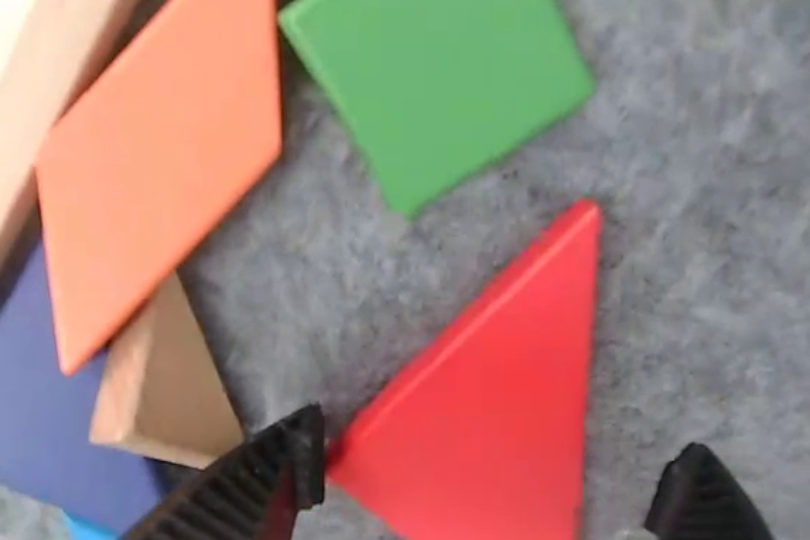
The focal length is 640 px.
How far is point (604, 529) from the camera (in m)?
0.14
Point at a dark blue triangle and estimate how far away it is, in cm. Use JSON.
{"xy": [4, 412], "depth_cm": 11.2}
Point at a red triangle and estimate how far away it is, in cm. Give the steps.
Position in the image: (485, 396)
Edges: (361, 411), (583, 426)
Size in the image = √((583 - 361)² + (426 - 411)²) = 223 px
Physical size ≈ 4.1 cm
Depth = focal length · physical size / size in the image = 640 · 4.1 / 223 = 11.8 cm
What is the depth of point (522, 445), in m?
0.12
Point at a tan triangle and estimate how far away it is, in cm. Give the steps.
Position in the image: (161, 396)
Edges: (95, 408), (213, 360)
Size in the image = √((213 - 95)² + (408 - 360)²) = 127 px
Physical size ≈ 2.2 cm
Depth = focal length · physical size / size in the image = 640 · 2.2 / 127 = 11.1 cm
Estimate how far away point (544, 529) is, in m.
0.13
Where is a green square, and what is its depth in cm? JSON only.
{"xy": [436, 85], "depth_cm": 9.6}
